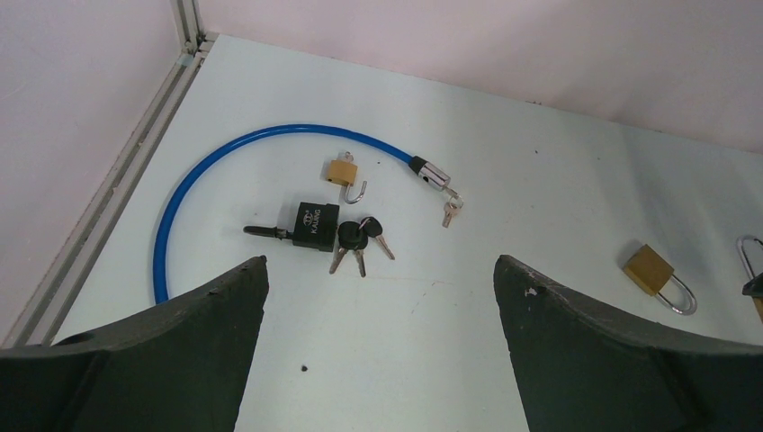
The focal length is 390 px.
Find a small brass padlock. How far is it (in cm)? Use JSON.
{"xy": [647, 269], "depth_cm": 53.0}
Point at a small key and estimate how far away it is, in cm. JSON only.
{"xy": [452, 209], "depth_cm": 53.2}
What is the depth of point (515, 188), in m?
0.584
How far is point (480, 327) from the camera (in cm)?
44.9
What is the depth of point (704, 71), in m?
0.653
